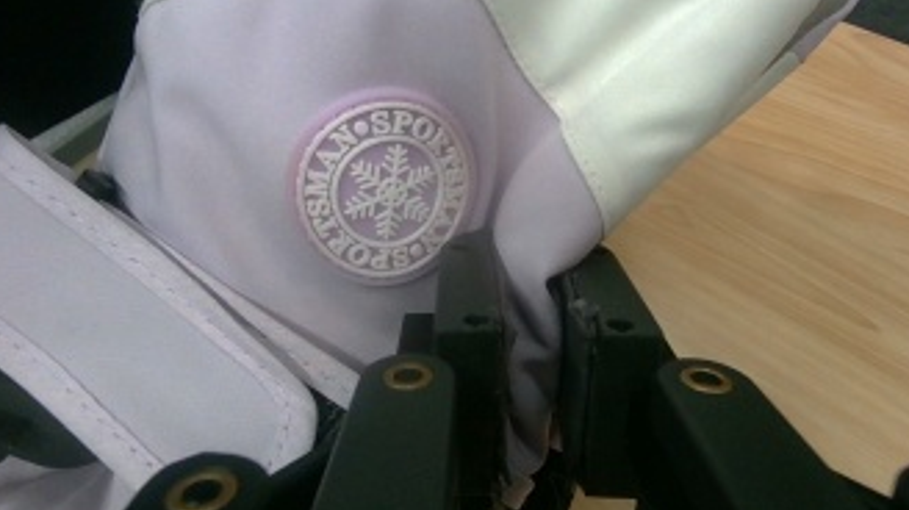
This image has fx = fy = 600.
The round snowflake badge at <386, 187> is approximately 1.1 inches in width.
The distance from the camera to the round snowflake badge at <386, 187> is 3.6 inches.
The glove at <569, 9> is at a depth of 3.6 inches.
